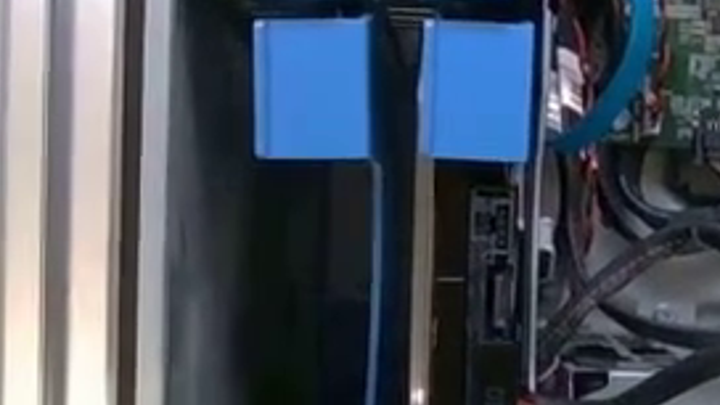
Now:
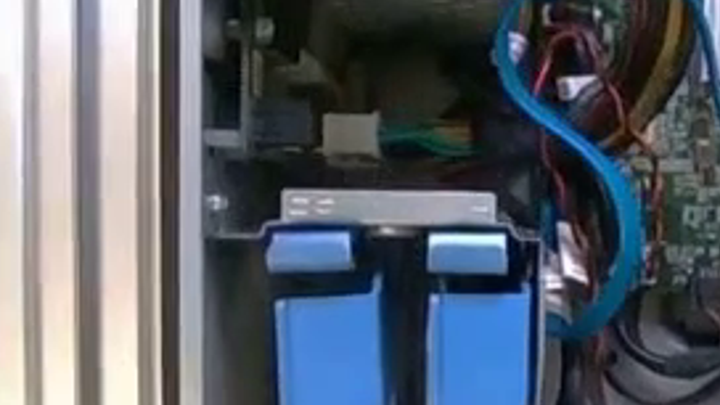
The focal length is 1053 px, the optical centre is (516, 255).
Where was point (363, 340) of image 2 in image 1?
[350, 70]
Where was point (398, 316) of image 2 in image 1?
[388, 62]
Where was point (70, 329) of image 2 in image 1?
[37, 171]
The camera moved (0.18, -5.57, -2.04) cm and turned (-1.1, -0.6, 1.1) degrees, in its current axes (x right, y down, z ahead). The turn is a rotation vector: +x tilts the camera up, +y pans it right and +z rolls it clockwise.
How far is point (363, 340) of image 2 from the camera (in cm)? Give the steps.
Match in image 1: (350, 70)
Lens distortion: small
With the camera's turn undone = (350, 70) rotated by (1.1, 0.6, -1.1) degrees = (357, 53)
Disparity in y = 53 - 340 = -287 px
Pixels from centre = 53 - 255 = -202 px
Depth = (focal length · move down - pixels from centre · move ahead) / disparity = (1053 · (-5.57) - (-202) · (-2.04)) / (-287) = (-5865.21 - 412.08) / (-287) = -6277.29 / (-287) = 21.9 cm
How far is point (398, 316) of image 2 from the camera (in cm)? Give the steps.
Match in image 1: (388, 62)
Lens distortion: small
With the camera's turn undone = (388, 62) rotated by (1.1, 0.6, -1.1) degrees = (395, 44)
Disparity in y = 44 - 316 = -272 px
Pixels from centre = 44 - 255 = -211 px
Depth = (focal length · move down - pixels from centre · move ahead) / disparity = (1053 · (-5.57) - (-211) · (-2.04)) / (-272) = (-5865.21 - 430.44) / (-272) = -6295.65 / (-272) = 23.1 cm
